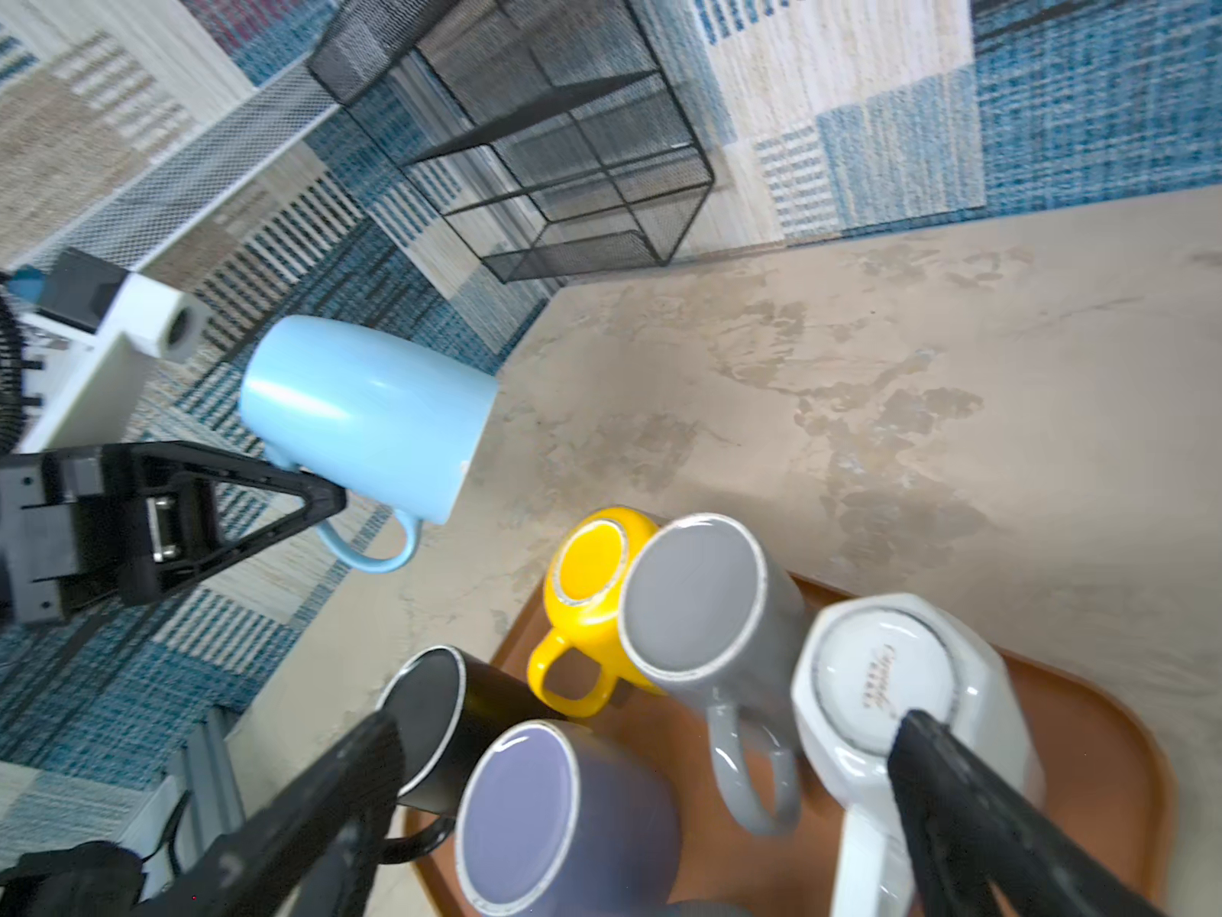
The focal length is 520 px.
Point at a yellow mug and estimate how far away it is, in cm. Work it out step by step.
Position in the image: (597, 552)
Edges: (591, 515), (595, 713)
Size in pixels = √((595 - 591)² + (713 - 515)²) = 198 px
True size ≈ 12.2 cm
Depth = focal length × true size / size in pixels = 520 × 12.2 / 198 = 32.0 cm
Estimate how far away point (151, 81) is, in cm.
54.0
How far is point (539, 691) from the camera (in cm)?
29.8
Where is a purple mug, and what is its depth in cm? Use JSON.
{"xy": [567, 813], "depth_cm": 22.7}
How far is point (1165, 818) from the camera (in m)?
0.191
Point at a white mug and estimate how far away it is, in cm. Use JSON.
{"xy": [893, 657], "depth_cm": 17.5}
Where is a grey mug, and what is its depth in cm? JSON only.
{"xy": [714, 622], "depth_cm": 21.6}
